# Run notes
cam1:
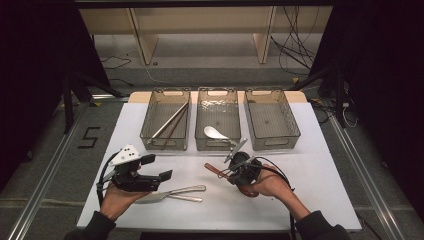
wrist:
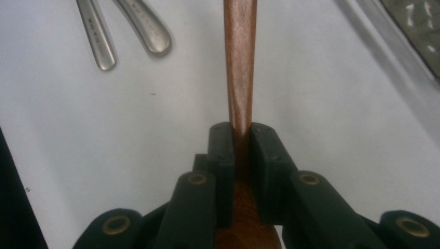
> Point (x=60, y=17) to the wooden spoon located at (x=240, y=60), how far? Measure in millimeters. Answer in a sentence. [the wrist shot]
I get 153 mm.
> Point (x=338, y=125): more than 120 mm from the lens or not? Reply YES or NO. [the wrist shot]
YES
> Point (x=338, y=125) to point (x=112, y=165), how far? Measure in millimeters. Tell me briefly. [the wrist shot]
roughly 144 mm
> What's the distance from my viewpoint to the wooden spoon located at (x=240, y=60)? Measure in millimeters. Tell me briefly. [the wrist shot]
Roughly 89 mm from the viewpoint.
